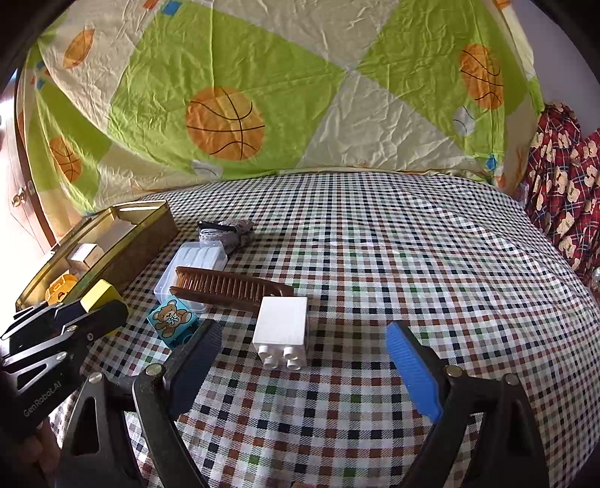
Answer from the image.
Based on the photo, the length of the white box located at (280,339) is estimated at 4.6 centimeters.
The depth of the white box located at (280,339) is 13.0 centimeters.
